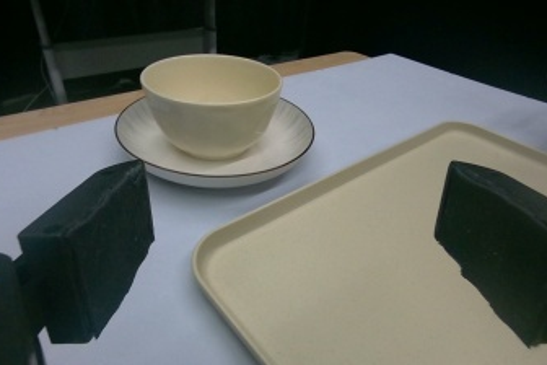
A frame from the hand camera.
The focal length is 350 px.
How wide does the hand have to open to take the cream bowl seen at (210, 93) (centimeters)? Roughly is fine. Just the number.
10
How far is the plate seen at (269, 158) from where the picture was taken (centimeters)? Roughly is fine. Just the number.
33
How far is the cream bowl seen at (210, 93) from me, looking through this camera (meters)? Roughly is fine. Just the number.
0.37
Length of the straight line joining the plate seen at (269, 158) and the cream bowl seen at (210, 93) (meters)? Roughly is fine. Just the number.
0.10
